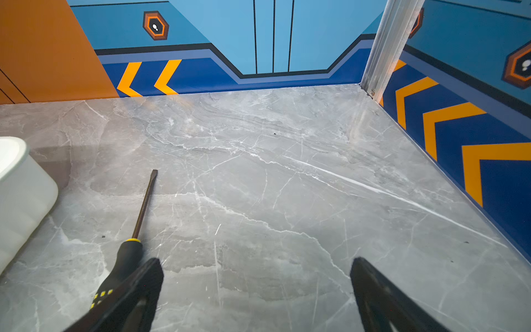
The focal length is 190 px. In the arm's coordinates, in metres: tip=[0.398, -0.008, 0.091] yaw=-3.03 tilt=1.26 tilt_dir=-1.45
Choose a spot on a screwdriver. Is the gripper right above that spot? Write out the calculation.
Screwdriver: at (130, 251)
Where the gripper would land: (262, 303)
Gap right in the image ≈ -0.117 m
Gap up in the image ≈ 0.034 m
Image right, in the arm's axes = (cos(yaw), sin(yaw)) = (cos(-3.03), sin(-3.03)) = (-0.994, -0.111)
Image up, in the arm's axes = (-sin(yaw), cos(yaw)) = (0.111, -0.994)
Move = gap right * image right + gap up * image up = -0.117 * (-0.994, -0.111) + 0.034 * (0.111, -0.994) = (0.120, -0.021) m
New position = tip + move = (0.398, -0.008) + (0.120, -0.021) = (0.518, -0.029) m
Distance to move = sqrt(0.120^2 + (-0.021)^2) = 0.122 m
Lined up (within 0.02 m)? 0.122 >= 0.02, so no
